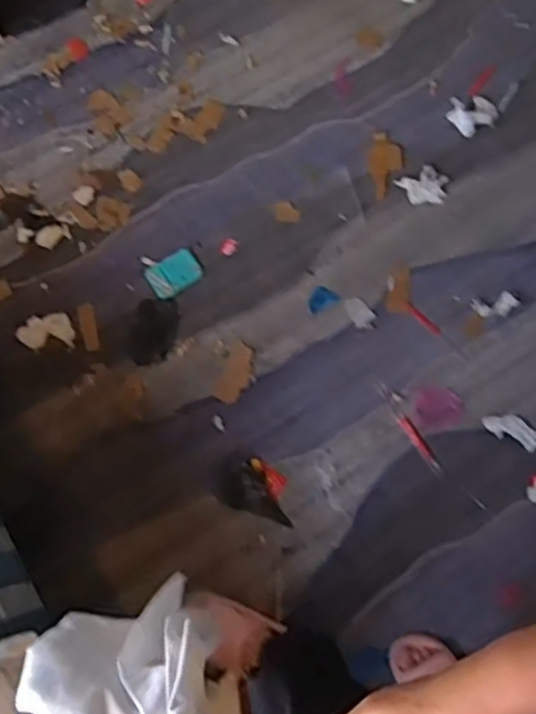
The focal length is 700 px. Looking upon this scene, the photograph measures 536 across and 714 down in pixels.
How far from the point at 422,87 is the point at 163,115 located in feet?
1.929

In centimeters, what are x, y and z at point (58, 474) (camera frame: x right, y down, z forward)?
(-37.4, 20.6, 125.2)

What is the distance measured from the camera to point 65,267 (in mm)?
1416

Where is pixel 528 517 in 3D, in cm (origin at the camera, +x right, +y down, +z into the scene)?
(47.3, 29.0, 130.7)

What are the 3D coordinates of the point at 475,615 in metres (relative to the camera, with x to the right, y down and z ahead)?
(0.362, 0.450, 1.268)

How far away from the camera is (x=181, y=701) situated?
1.746 ft

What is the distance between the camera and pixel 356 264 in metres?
1.430

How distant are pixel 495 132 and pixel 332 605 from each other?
1.029 meters

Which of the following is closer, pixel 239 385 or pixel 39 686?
pixel 39 686

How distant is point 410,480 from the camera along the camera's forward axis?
132.4cm

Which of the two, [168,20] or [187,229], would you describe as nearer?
[187,229]

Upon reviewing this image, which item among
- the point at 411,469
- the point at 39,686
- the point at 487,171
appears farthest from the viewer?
the point at 487,171

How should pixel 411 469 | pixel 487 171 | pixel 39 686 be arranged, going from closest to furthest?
pixel 39 686, pixel 411 469, pixel 487 171

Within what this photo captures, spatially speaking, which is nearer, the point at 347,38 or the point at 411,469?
the point at 411,469

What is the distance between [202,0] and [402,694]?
5.086 feet

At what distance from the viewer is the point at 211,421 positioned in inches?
52.23

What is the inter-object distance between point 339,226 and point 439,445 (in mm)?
484

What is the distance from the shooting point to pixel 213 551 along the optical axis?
1248 mm

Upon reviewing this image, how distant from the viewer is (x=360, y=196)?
4.846ft

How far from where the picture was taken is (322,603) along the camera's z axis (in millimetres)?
1266

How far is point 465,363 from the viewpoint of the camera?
4.501 ft

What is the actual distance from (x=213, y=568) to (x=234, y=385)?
1.092 ft

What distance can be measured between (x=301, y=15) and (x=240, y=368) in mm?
876
